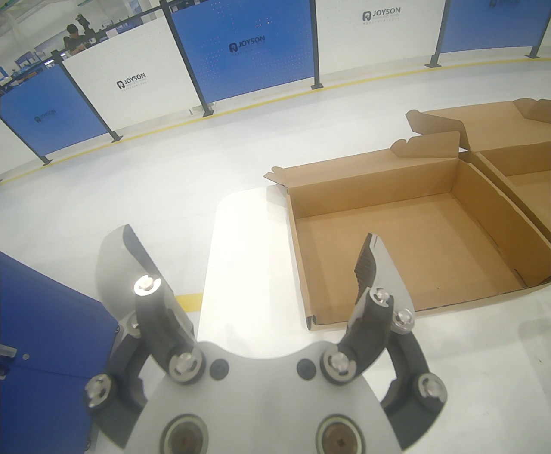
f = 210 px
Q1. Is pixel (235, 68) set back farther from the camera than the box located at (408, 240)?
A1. yes

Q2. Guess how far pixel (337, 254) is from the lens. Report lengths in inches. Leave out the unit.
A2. 13.6

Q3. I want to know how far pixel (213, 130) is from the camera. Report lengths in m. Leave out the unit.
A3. 2.546

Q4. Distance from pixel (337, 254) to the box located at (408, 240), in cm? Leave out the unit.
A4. 11.7

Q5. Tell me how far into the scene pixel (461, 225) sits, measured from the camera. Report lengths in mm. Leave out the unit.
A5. 330

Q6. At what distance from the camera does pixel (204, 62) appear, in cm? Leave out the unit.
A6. 248.0

